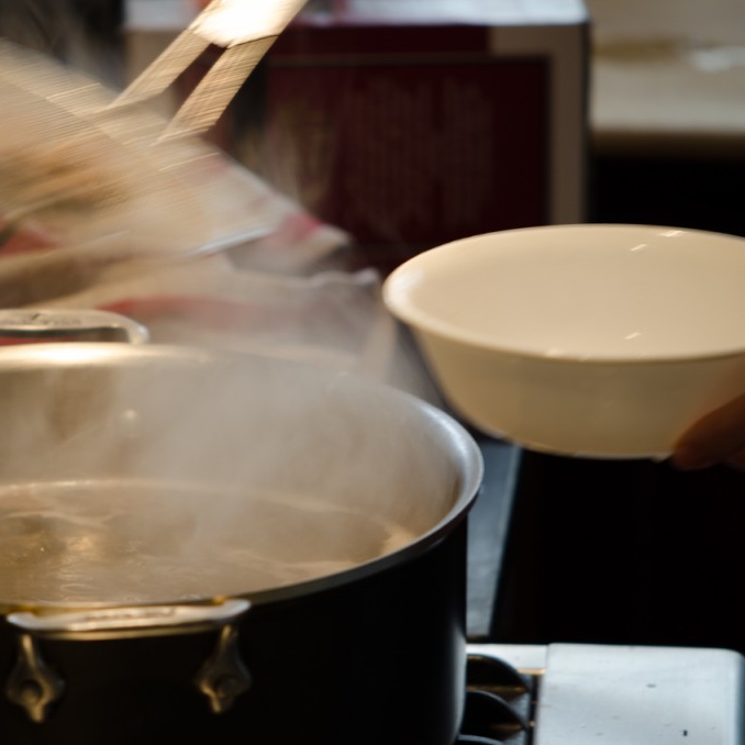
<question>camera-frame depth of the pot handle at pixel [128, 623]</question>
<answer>about 74.5cm</answer>
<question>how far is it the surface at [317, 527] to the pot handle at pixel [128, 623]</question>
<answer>about 27.5cm</answer>
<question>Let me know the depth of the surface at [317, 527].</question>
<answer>about 100.9cm</answer>
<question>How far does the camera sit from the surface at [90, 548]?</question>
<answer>about 98.0cm</answer>
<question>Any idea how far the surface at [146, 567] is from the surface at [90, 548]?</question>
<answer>about 4.0cm</answer>
